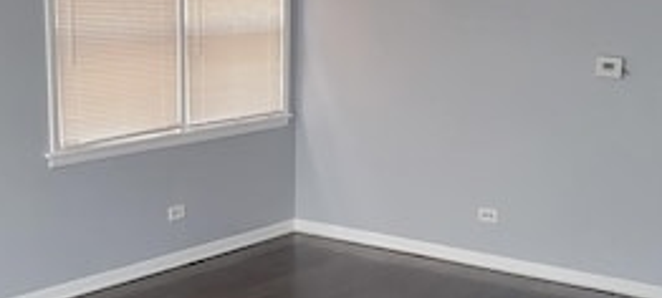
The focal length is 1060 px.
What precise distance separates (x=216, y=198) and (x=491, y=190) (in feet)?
5.22

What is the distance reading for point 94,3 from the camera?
209 inches

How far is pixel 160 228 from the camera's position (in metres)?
5.86

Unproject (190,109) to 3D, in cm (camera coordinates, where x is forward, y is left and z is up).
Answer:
(601, 80, 22)

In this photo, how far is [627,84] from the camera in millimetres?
5533

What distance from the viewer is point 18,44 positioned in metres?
4.97

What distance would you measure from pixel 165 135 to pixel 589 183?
2.30m

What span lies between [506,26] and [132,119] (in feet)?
6.84

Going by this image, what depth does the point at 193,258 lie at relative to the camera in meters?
6.10

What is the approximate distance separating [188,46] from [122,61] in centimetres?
52

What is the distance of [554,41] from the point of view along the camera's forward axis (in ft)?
18.8

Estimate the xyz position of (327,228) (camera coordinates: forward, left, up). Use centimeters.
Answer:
(677, 3, -51)

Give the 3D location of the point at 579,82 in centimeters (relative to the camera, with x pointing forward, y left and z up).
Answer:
(568, -130, 35)

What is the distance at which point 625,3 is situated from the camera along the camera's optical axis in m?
5.48

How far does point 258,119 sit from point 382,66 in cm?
82

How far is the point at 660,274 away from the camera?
18.3 feet

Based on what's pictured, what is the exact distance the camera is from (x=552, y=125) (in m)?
5.80

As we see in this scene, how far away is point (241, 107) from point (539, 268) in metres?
1.97
